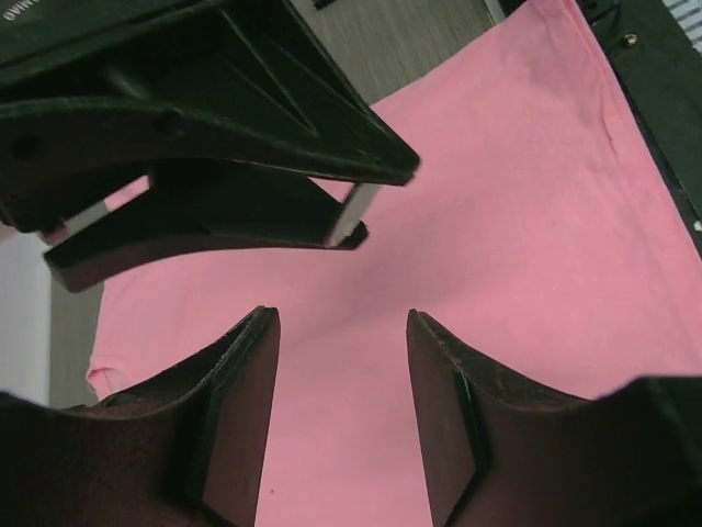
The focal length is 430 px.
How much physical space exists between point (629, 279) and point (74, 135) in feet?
1.036

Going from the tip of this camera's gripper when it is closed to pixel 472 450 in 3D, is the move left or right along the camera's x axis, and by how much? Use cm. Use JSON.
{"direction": "right", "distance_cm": 2.4}

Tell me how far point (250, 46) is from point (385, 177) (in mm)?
59

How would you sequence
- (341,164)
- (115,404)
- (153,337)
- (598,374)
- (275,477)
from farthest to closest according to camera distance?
(153,337) > (275,477) > (598,374) > (341,164) > (115,404)

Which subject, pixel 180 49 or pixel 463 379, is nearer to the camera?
pixel 463 379

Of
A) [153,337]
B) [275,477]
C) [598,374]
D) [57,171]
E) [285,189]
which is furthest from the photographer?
[153,337]

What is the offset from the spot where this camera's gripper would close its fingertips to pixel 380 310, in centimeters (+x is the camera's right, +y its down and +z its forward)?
(2.8, 2.0, 22.4)

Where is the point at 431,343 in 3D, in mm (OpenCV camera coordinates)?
(20, 19, 109)

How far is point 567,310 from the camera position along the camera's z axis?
30.1 cm

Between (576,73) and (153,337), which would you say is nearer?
(576,73)

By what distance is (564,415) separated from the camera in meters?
0.043

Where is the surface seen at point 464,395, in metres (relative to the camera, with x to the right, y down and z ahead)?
(0.021, 0.024, 0.080)

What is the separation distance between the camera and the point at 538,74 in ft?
1.129

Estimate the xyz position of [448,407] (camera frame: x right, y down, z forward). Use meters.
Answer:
(0.020, 0.030, 0.090)

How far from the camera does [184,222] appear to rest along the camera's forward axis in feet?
0.543

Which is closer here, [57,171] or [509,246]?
[57,171]

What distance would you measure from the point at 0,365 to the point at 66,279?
0.617 metres

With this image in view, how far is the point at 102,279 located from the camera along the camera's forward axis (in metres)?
0.164

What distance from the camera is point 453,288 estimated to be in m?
0.345

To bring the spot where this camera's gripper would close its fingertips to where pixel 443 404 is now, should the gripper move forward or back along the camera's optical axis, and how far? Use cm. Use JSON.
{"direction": "back", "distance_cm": 5.5}

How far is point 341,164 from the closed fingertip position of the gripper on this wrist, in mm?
52

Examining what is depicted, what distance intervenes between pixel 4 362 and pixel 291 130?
27.35 inches

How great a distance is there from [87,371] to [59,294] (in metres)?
0.152

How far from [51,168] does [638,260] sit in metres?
0.323

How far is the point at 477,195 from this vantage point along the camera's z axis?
1.151 feet

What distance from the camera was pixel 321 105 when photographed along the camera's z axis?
0.145 m

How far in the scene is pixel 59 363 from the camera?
607 millimetres
